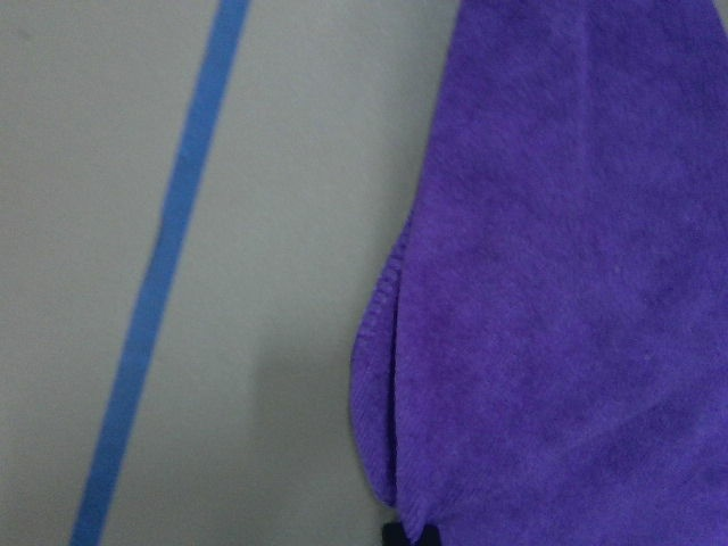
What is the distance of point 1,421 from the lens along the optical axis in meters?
0.176

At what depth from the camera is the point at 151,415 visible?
0.579ft

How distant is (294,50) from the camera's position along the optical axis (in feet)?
0.563

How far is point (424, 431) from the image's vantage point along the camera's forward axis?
0.167 meters

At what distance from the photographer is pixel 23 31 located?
0.171 meters

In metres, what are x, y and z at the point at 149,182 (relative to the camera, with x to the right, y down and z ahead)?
(-0.071, -0.029, 0.173)

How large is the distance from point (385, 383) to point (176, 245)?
3.24 inches

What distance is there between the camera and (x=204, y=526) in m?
0.178

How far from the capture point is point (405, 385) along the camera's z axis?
0.547 feet

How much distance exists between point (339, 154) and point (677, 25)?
0.397 ft

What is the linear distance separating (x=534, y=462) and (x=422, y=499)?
0.129 feet

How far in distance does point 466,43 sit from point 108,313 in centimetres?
14.8

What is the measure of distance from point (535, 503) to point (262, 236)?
0.127 meters

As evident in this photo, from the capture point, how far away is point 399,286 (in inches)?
6.74

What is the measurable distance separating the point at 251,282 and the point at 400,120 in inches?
2.87

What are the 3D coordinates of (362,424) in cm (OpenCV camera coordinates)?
(-0.1, 4.9, 16.9)

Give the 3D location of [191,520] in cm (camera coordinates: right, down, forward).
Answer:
(-5.9, 8.4, 17.8)

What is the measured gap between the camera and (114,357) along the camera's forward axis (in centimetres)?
17.6
